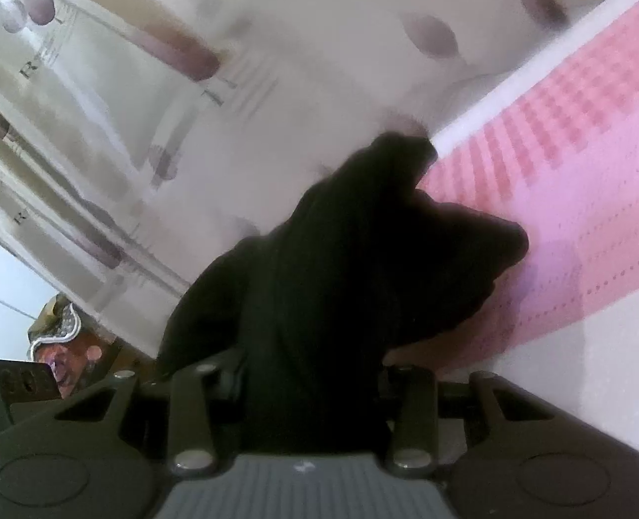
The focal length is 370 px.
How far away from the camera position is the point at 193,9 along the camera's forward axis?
438 mm

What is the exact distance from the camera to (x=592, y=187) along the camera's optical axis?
0.187m

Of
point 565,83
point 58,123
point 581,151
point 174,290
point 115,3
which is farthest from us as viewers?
point 174,290

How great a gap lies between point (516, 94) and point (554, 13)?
5.08 inches

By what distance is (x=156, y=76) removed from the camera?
541 mm

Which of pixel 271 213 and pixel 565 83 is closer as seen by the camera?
pixel 565 83

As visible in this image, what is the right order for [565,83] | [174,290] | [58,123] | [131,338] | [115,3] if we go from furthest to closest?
[131,338]
[174,290]
[58,123]
[115,3]
[565,83]

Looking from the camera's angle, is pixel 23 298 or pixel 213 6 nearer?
pixel 213 6

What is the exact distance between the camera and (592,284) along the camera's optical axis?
154 mm

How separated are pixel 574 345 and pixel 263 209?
0.592 meters

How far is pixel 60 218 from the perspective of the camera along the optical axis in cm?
77.8

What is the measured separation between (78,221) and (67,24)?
482mm

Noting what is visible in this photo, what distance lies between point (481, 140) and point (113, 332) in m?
1.147

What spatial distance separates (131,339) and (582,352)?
3.960 feet

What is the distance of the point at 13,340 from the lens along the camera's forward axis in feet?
3.988

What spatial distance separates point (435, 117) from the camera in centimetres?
46.4

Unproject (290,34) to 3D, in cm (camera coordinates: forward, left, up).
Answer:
(44.2, 3.8, 30.9)

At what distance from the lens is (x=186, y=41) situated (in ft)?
1.461

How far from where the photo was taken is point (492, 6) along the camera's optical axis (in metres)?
0.333

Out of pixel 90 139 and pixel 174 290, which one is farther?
pixel 174 290

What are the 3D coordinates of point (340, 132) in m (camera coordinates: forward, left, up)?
(0.523, -0.031, 0.186)

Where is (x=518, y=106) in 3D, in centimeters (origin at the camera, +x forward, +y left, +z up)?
(33.1, -21.2, 16.3)

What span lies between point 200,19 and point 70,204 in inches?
22.03
